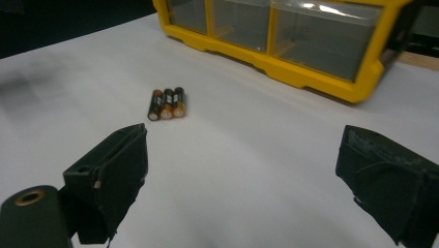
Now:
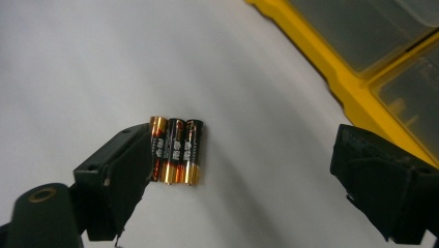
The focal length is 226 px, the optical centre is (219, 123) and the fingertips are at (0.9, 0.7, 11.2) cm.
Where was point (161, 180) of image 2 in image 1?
[161, 118]
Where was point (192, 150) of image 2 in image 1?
[178, 98]
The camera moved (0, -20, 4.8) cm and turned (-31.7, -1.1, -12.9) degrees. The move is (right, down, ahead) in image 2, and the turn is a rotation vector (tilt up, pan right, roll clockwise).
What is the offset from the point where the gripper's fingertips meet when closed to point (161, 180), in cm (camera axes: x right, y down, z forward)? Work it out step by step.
Same point in image 1: (161, 118)
Lens distortion: small
Corrected for the turn = (161, 118) rotated by (31.7, 1.1, 12.9) degrees = (173, -39)
Shift in y = -39 − 180 = -219 px
Pixels from centre = -39 − 123 = -162 px
Depth = (focal length × move down − pixels from centre × move ahead) / shift = (226 × (-20) − (-162) × 4.8) / (-219) = (-4520 − (-777.6)) / (-219) = -3742.4 / (-219) = 17.1 cm
Right of the camera = (x − centre x) × depth / focal length = (161 − 219) × 17.1 / 226 = -4.4 cm
Down from the camera = (y − centre y) × depth / focal length = (180 − 123) × 17.1 / 226 = 4.3 cm
From the fingertips = (right, down, depth) − fingertips = (-4.4, 4.3, 17.1) − (0.9, 0.7, 11.2) = (-5.3, 3.6, 5.9) cm
If I closed now, would that point be between the fingertips? no
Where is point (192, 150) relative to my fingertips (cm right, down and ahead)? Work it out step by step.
Same point in image 1: (178, 98)
Lens distortion: small
Corrected for the turn = (178, 98) rotated by (31.7, 1.1, 12.9) degrees = (197, -64)
Shift in y = -64 − 150 = -214 px
Pixels from centre = -64 − 123 = -187 px
Depth = (focal length × move down − pixels from centre × move ahead) / shift = (226 × (-20) − (-187) × 4.8) / (-214) = (-4520 − (-897.6)) / (-214) = -3622.4 / (-214) = 16.9 cm
Right of the camera = (x − centre x) × depth / focal length = (192 − 219) × 16.9 / 226 = -2.0 cm
Down from the camera = (y − centre y) × depth / focal length = (150 − 123) × 16.9 / 226 = 2.0 cm
From the fingertips = (right, down, depth) − fingertips = (-2.0, 2.0, 16.9) − (0.9, 0.7, 11.2) = (-2.9, 1.3, 5.7) cm
If I closed now, would that point be between the fingertips? no
